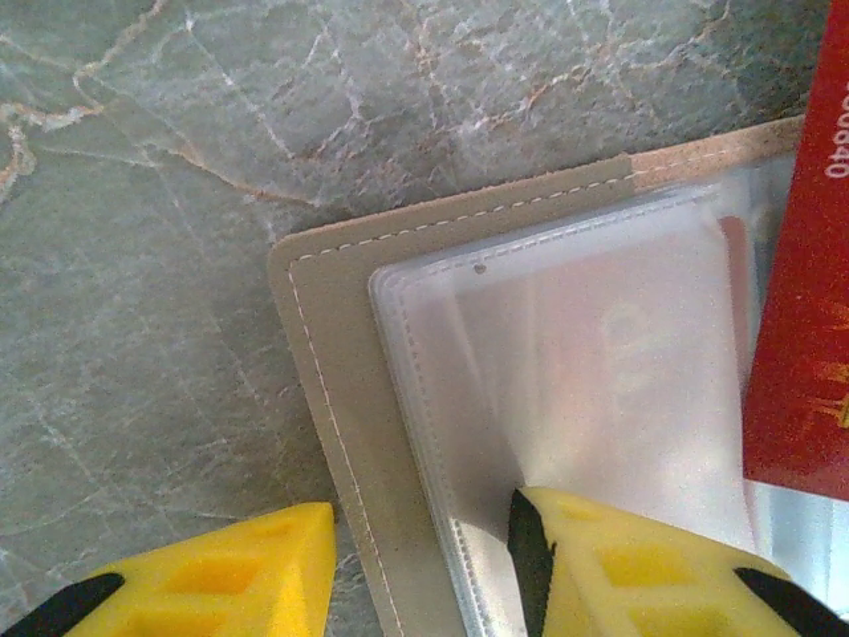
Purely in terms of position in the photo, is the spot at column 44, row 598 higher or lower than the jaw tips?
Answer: lower
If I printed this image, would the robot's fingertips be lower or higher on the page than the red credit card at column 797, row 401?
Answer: lower
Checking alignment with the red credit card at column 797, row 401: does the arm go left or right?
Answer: right
